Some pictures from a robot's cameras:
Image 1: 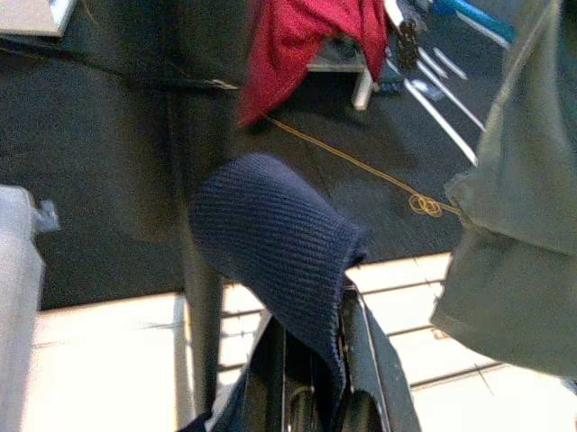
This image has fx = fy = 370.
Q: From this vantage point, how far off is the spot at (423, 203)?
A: It's about 1274 mm away.
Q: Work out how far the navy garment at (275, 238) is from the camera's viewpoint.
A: Estimated at 72 mm.
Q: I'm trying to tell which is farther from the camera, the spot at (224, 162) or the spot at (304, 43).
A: the spot at (304, 43)
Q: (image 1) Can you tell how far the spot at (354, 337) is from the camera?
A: The depth is 75 mm.
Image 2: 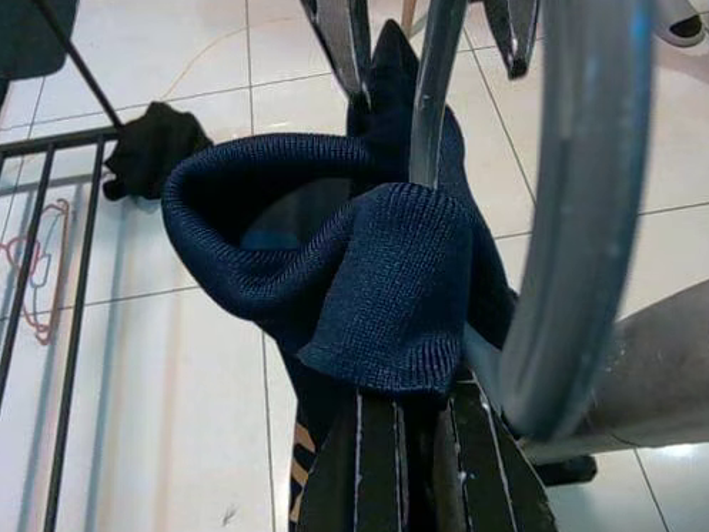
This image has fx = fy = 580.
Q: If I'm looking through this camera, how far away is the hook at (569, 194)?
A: Its depth is about 54 mm.
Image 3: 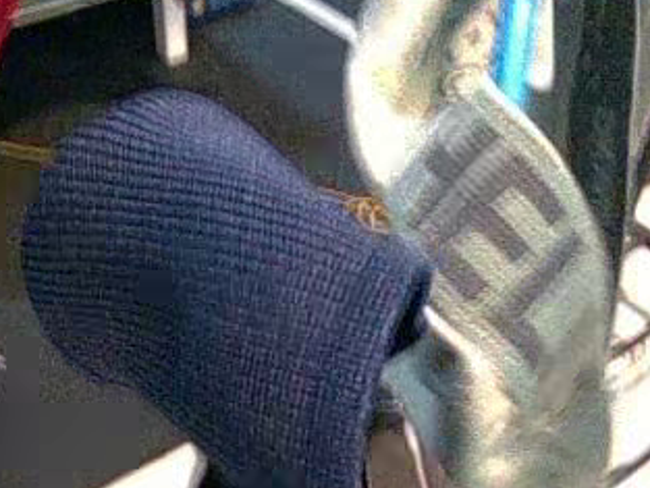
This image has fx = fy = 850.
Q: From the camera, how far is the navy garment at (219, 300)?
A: I'd say 75 mm.
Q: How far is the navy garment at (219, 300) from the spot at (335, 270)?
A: ~11 mm
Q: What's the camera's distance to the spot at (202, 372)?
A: The spot at (202, 372) sits about 76 mm away.
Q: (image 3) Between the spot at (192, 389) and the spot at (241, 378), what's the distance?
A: It comes to 6 mm.
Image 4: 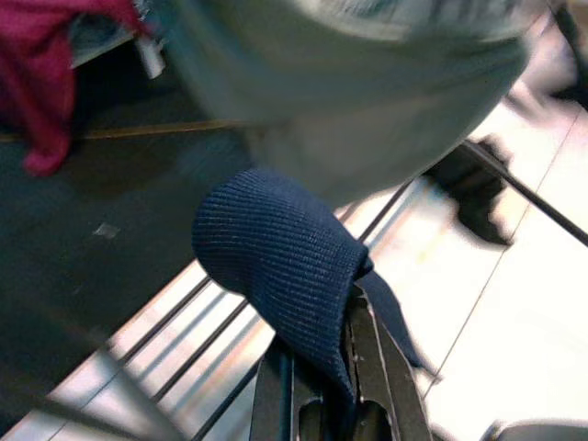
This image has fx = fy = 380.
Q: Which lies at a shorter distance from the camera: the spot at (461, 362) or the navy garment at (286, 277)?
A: Going with the navy garment at (286, 277).
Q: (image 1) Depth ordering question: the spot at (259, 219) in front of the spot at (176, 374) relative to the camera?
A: Yep.
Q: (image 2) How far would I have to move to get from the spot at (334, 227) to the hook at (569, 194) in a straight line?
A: It comes to 49 mm.
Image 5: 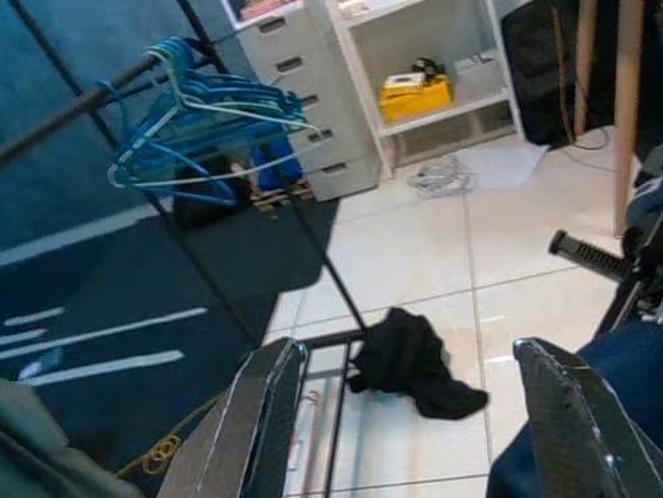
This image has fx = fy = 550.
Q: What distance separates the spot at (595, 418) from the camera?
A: Close to 77 mm.
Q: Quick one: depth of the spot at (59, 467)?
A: I'd estimate 484 mm.
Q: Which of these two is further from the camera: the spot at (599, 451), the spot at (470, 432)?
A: I think the spot at (470, 432).
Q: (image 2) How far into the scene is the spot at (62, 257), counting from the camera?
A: It's about 1171 mm away.
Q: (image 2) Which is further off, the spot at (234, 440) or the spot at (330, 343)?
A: The spot at (234, 440) is the more distant one.
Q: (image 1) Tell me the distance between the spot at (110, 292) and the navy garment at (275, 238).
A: About 944 mm, straight-line.
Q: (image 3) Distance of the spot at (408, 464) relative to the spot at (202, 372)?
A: roughly 23 mm
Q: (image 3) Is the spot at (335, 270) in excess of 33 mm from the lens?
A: Yep.
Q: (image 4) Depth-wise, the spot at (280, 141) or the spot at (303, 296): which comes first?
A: Looks like the spot at (303, 296).
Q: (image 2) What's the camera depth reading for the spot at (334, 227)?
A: Roughly 97 mm from the viewpoint.
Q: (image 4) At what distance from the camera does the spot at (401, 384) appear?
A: I'd say 69 mm.
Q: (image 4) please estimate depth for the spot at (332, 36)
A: Approximately 206 mm.
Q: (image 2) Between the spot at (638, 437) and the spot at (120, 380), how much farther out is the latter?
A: Around 647 mm, I think.
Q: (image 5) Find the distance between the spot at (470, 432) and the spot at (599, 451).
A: Best guess: 1152 mm.
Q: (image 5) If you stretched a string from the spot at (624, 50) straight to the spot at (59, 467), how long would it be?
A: Around 1216 mm.
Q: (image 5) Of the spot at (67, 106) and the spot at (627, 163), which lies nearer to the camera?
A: The spot at (67, 106) is closer.
